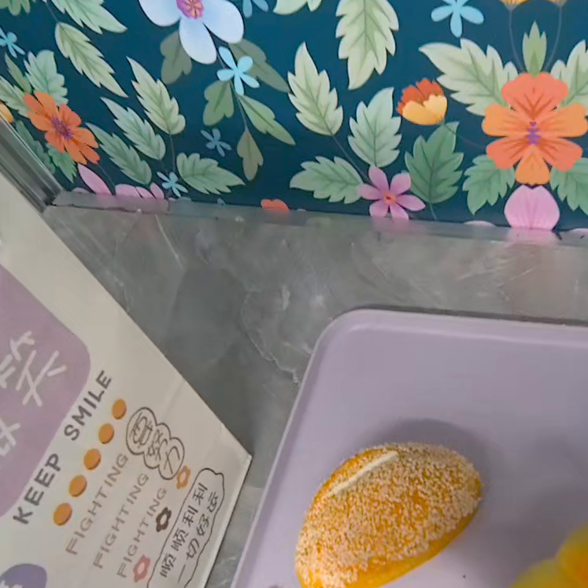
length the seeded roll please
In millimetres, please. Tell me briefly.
I make the seeded roll about 112 mm.
